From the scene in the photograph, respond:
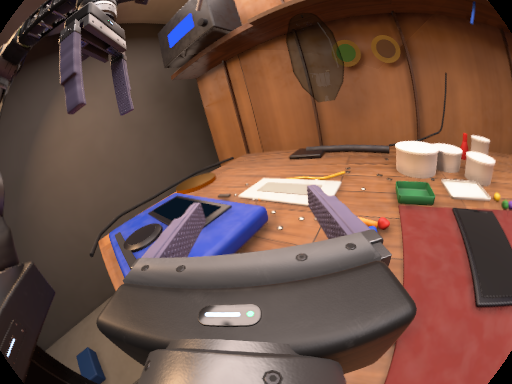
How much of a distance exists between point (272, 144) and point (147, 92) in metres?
1.407

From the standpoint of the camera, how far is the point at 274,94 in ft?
4.030

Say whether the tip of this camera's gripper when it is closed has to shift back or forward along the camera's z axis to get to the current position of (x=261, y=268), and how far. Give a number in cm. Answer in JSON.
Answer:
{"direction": "back", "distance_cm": 12.2}

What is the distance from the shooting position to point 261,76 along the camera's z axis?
120.4cm

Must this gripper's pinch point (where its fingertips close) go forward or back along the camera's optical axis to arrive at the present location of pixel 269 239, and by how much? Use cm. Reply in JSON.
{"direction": "forward", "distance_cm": 25.2}

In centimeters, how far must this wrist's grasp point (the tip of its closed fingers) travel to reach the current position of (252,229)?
27.2

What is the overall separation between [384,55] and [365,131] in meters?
0.527

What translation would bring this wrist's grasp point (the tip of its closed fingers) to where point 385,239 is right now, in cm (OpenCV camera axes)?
(28.3, 9.0, 13.0)

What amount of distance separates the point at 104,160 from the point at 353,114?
78.68 inches

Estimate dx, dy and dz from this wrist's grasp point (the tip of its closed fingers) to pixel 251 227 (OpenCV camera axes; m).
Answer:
(-0.009, 0.074, 0.257)

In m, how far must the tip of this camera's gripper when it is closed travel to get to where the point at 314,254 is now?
0.123

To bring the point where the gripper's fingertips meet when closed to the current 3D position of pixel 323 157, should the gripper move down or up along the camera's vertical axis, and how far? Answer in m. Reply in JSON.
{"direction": "up", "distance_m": 0.204}

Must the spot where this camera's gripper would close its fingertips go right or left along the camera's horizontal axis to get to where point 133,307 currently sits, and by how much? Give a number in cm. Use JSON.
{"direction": "left", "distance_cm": 4.3}

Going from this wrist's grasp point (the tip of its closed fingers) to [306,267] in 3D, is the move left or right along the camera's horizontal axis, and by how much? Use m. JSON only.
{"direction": "right", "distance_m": 0.020}

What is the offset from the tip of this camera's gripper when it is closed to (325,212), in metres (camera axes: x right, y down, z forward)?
(0.052, 0.001, -0.061)

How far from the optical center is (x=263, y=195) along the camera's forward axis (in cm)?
65.4

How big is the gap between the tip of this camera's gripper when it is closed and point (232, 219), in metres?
0.288

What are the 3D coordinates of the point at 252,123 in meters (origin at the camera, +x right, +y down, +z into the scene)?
(-0.030, -0.579, 1.459)

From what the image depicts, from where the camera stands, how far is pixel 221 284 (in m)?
0.058

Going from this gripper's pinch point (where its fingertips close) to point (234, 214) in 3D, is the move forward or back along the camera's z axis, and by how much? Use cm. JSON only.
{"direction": "forward", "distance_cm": 29.8}
